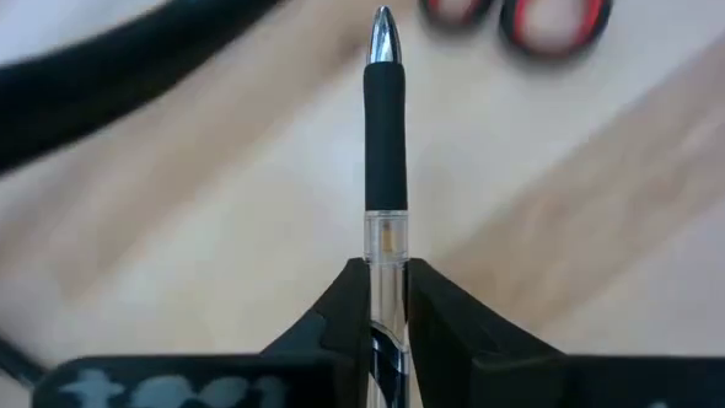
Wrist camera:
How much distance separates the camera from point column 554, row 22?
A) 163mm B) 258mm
A) 163mm
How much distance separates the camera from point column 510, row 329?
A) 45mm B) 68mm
B) 68mm
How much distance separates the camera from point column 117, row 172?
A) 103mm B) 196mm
B) 196mm
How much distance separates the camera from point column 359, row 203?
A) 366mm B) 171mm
B) 171mm
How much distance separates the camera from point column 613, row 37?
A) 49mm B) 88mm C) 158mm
C) 158mm
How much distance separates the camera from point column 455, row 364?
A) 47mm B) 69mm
B) 69mm
